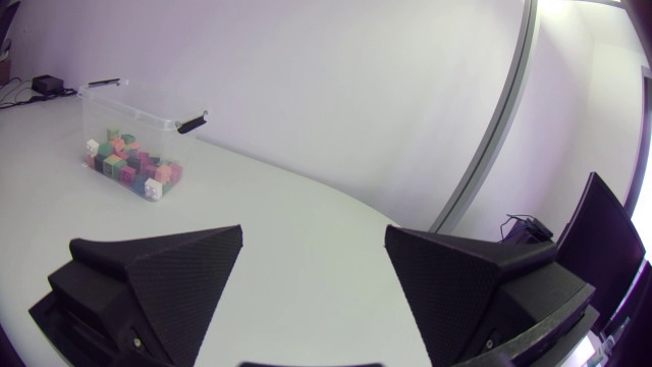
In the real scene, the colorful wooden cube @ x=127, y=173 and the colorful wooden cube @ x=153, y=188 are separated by 2.6in, point to point.
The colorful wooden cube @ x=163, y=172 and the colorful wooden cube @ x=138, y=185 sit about 2.6in from each other.
